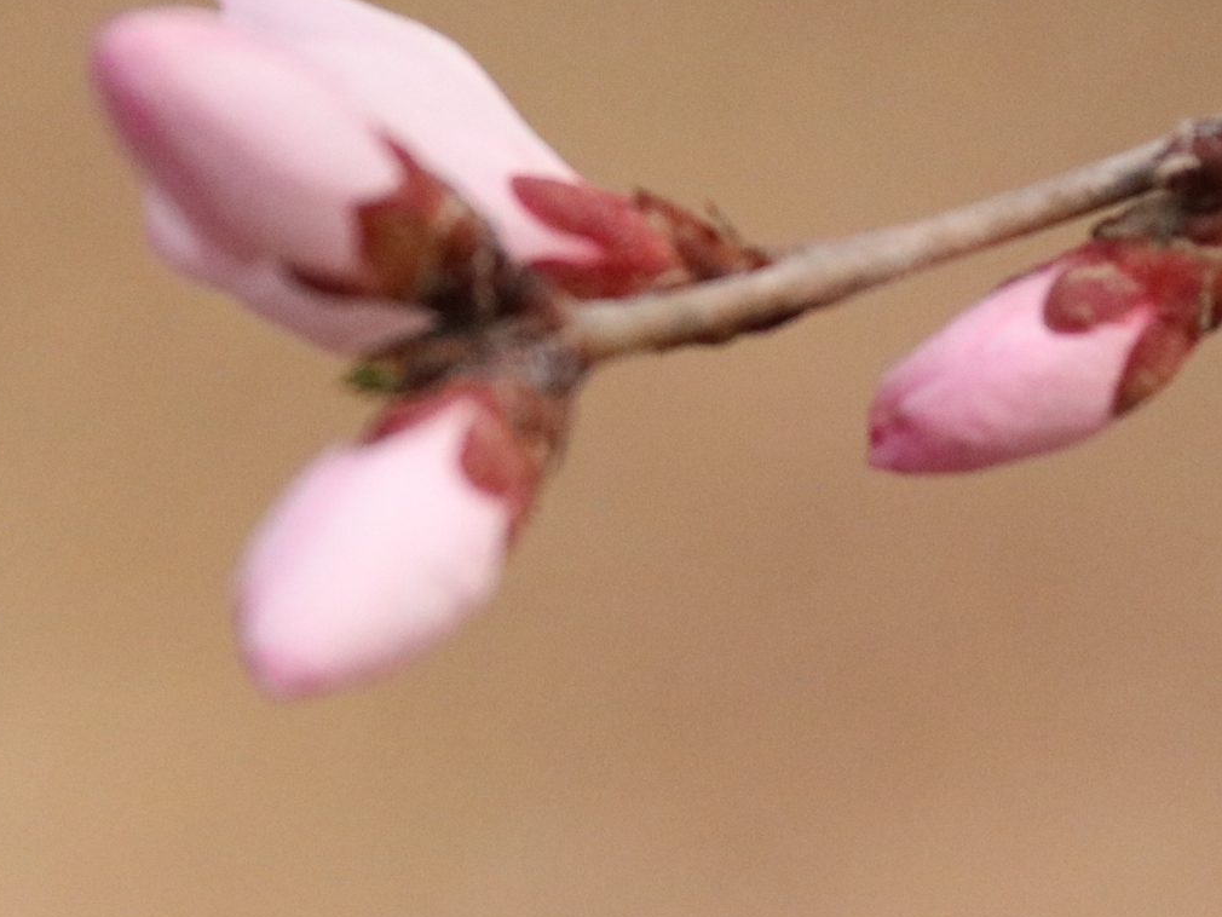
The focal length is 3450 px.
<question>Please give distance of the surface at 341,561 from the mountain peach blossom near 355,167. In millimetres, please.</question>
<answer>10 millimetres.</answer>
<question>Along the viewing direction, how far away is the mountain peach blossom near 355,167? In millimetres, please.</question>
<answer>81 millimetres.</answer>
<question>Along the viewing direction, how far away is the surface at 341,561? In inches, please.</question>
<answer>3.0 inches.</answer>
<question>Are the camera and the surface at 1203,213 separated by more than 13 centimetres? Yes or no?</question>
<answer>No.</answer>
